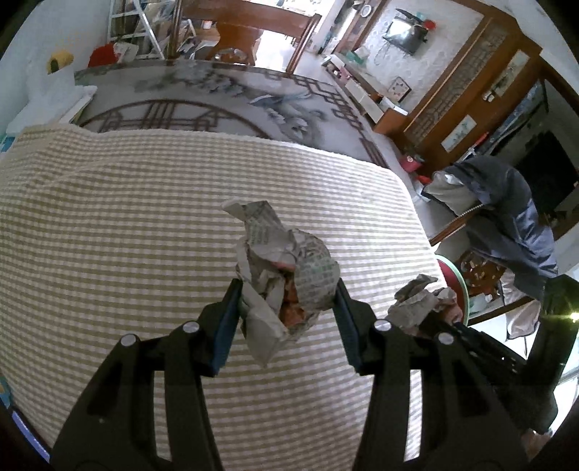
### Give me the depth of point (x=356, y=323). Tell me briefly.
In this image, the depth of point (x=356, y=323) is roughly 7.7 centimetres.

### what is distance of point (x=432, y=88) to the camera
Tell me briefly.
In camera coordinates, point (x=432, y=88) has a depth of 171.2 centimetres.

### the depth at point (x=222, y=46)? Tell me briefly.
The z-distance from the camera to point (x=222, y=46) is 45.1 centimetres.

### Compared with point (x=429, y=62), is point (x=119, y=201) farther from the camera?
No

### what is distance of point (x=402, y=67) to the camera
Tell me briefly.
The camera sees point (x=402, y=67) at a depth of 207.9 centimetres.

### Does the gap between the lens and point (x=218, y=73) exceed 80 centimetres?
No

